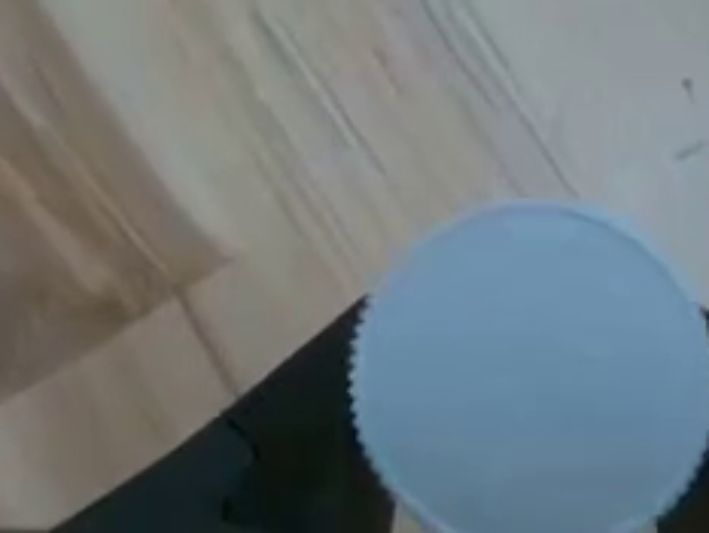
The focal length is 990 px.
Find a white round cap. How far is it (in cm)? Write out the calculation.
Pixel: (530, 342)
Edge pixels: (406, 257), (662, 513)
Size in the image = √((662 - 406)² + (513 - 257)²) = 362 px
Physical size ≈ 2.5 cm
Depth = focal length · physical size / size in the image = 990 · 2.5 / 362 = 6.8 cm
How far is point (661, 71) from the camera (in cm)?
13.0
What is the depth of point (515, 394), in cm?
6.9
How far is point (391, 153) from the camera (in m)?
0.132
